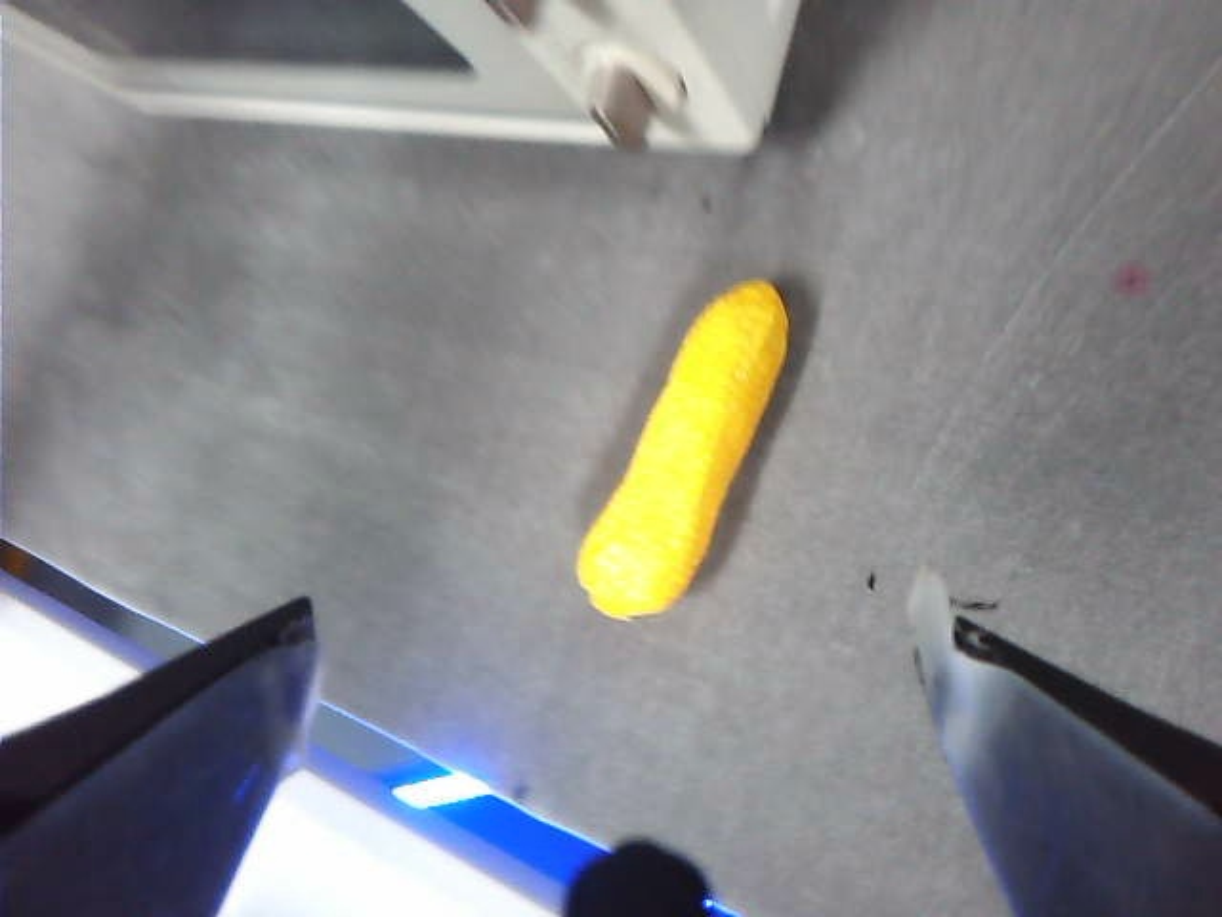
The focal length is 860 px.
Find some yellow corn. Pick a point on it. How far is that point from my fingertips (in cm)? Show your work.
Where the fingertips would meet: pixel (625, 621), depth ≈ 13.4 cm
Yellow corn: pixel (642, 553), depth ≈ 30.7 cm
Ahead = object depth - fingertip depth = 30.7 - 13.4 = 17.3 cm
Right of the fingertips ≈ 0.6 cm
Down from the fingertips ≈ 0.9 cm
Total distance = sqrt(ahead^2 + right^2 + down^2) = sqrt(17.3^2 + 0.6^2 + 0.9^2) = 17.3 cm
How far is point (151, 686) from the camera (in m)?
0.081
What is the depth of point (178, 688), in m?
0.082
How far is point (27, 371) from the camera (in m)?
0.517
